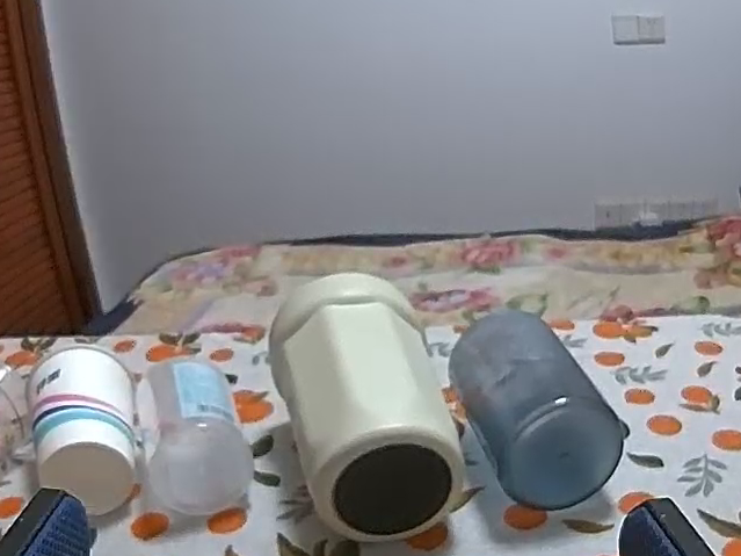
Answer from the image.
<question>Dragging the blue-grey translucent cup to the right in the image: away from the centre or toward the centre?</question>
<answer>Away from the centre</answer>
<question>Moving sideways at a steady speed, the blue-grey translucent cup would exit the picture slowest by heading which way, left or right?</question>
<answer>Left</answer>
